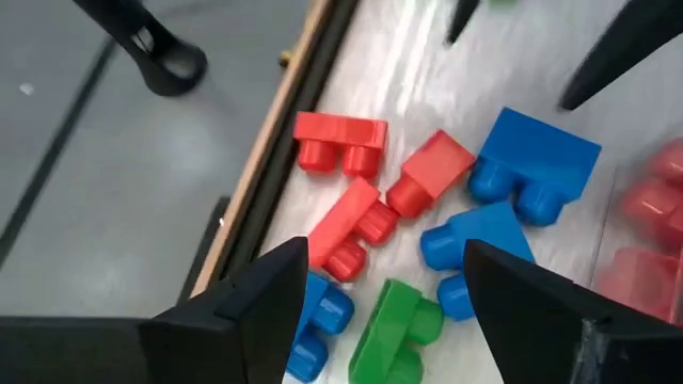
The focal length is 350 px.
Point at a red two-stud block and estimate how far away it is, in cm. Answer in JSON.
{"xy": [359, 218], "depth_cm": 22.3}
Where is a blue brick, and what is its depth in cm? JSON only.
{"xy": [535, 160], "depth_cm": 21.8}
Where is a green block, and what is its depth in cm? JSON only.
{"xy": [407, 319], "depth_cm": 20.0}
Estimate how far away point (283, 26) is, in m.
1.329
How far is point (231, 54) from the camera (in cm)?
133.0
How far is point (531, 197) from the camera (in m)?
0.212
